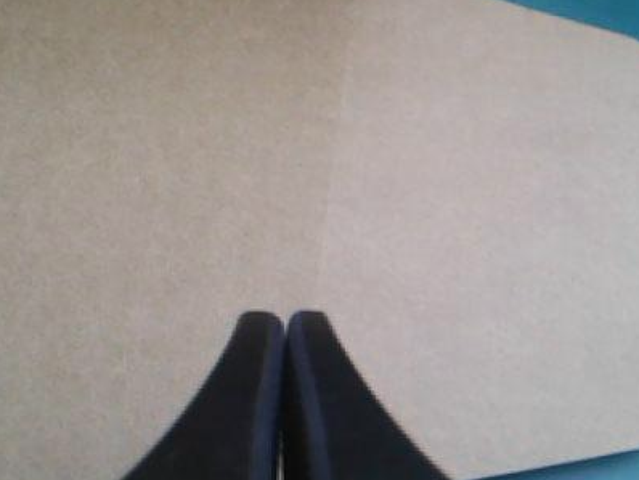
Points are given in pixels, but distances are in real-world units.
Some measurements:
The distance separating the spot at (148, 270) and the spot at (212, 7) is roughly 0.097 metres.
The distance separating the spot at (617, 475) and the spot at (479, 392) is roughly 0.038 metres.
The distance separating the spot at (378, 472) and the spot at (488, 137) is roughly 0.181 metres.
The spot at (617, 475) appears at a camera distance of 0.214 metres.
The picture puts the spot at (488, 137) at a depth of 0.246 metres.
